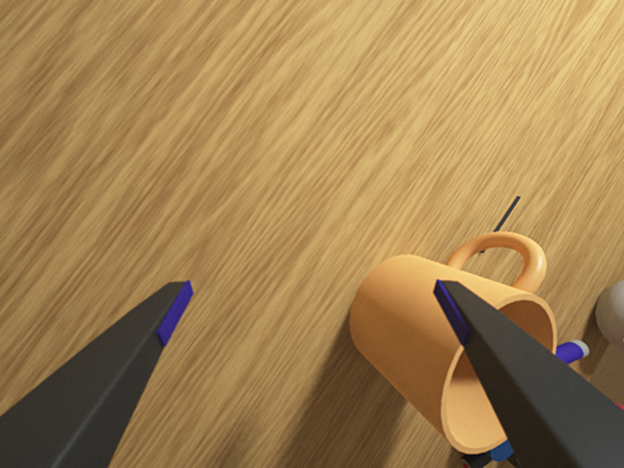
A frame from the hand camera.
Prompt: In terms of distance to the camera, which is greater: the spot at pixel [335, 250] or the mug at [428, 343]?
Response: spot at pixel [335, 250]

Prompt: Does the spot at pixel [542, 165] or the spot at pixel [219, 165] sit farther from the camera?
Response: spot at pixel [542, 165]

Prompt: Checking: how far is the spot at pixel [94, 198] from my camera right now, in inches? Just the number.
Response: 4.8

